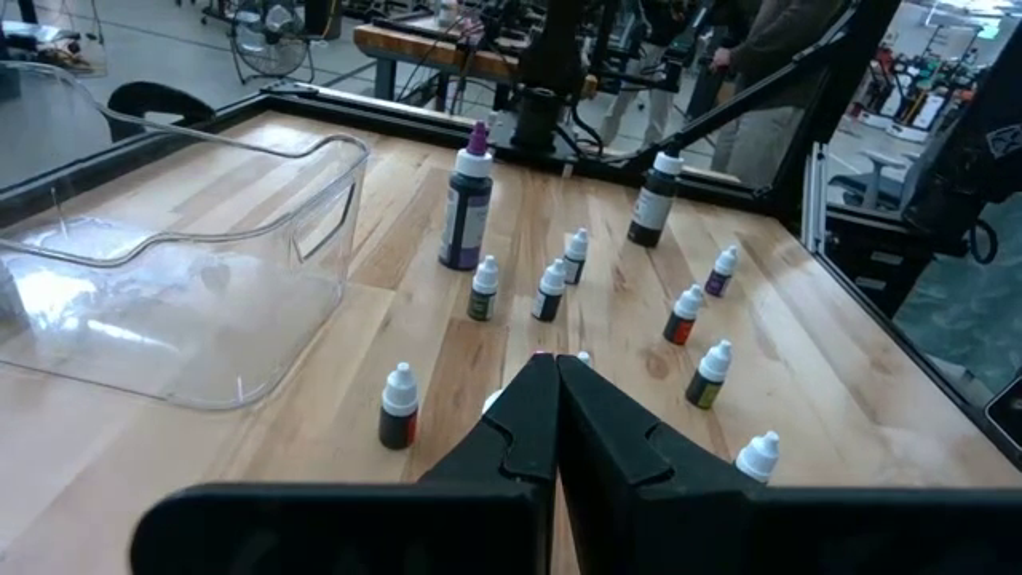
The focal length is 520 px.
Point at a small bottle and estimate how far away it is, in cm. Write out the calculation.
Location: (655, 202)
Opposite edges: (639, 243), (671, 156)
Size in the image = √((671 − 639)² + (243 − 156)²) = 93 px
Physical size ≈ 9.3 cm
Depth = focal length × physical size / size in the image = 520 × 9.3 / 93 = 52.0 cm
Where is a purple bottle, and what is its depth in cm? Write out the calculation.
Location: (470, 190)
Opposite edges: (457, 269), (480, 122)
Size in the image = √((480 − 457)² + (269 − 122)²) = 149 px
Physical size ≈ 11.8 cm
Depth = focal length × physical size / size in the image = 520 × 11.8 / 149 = 41.2 cm
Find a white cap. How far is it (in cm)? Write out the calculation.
Location: (403, 385)
Opposite edges: (400, 363), (400, 416)
Size in the image = 416 − 363 = 53 px
Physical size ≈ 2.6 cm
Depth = focal length × physical size / size in the image = 520 × 2.6 / 53 = 25.5 cm
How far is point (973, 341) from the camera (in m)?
1.351
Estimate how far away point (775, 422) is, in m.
0.341
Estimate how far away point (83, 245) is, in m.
0.360
